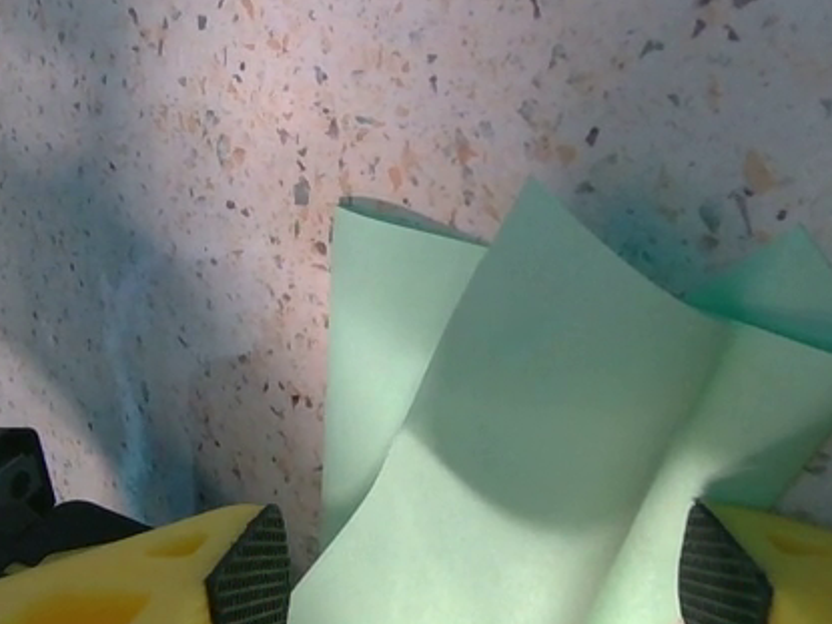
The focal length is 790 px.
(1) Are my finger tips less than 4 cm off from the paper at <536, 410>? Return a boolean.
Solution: True
